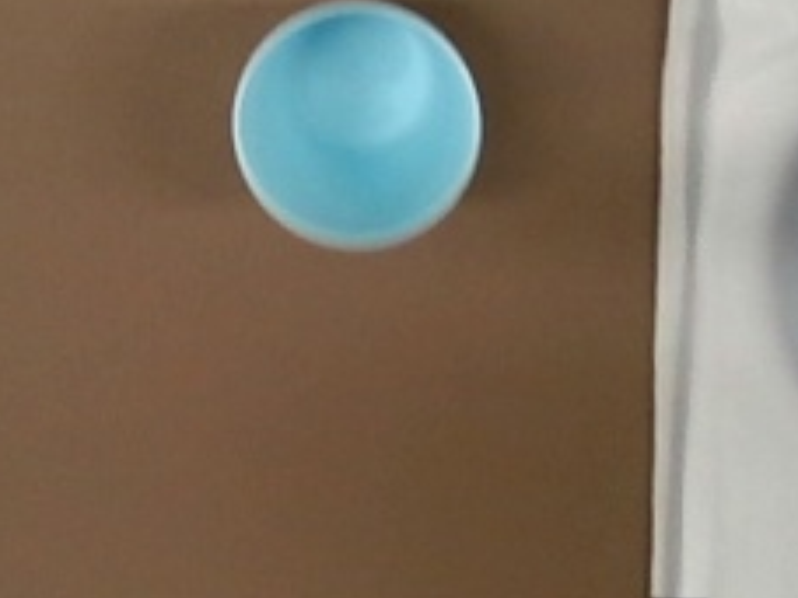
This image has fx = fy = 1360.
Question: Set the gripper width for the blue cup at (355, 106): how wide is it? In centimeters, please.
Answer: 8.0 cm

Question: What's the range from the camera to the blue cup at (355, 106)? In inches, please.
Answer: 19.0 in

